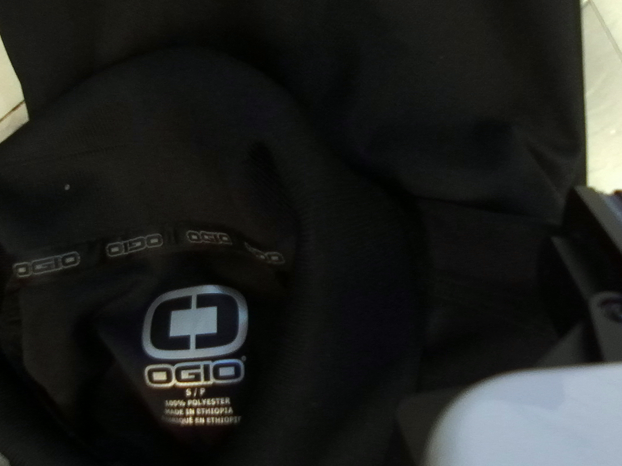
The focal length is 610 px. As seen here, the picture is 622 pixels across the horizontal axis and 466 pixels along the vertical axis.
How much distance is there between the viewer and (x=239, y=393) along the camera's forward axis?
207mm

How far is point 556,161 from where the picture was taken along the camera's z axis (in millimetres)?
186

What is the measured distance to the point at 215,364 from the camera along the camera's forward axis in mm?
209

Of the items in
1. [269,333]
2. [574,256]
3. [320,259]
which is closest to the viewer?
[574,256]

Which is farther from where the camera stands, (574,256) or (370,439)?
(370,439)

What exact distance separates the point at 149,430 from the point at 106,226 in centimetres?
7.3

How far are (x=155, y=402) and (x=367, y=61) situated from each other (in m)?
0.14

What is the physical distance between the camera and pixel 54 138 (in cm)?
21.1

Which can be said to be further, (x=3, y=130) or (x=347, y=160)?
(x=3, y=130)

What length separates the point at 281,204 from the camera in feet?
0.65

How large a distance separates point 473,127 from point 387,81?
3.1cm

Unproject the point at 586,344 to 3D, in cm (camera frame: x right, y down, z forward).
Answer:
(4.8, 1.9, 10.3)

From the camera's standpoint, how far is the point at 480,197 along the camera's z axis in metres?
0.19

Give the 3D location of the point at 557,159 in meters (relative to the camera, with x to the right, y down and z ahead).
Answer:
(0.077, -0.023, 0.187)

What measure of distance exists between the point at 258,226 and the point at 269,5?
75mm

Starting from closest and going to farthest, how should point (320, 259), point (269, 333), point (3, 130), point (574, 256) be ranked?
point (574, 256) → point (320, 259) → point (269, 333) → point (3, 130)

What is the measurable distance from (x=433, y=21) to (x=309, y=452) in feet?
0.46

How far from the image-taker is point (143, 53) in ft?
0.75

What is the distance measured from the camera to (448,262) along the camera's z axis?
195 mm

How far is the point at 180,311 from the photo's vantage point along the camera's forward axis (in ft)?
0.70

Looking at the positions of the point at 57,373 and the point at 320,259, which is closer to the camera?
the point at 320,259

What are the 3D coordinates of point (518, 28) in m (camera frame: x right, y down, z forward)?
(0.064, -0.063, 0.187)

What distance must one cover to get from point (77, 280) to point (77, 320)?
0.046 ft
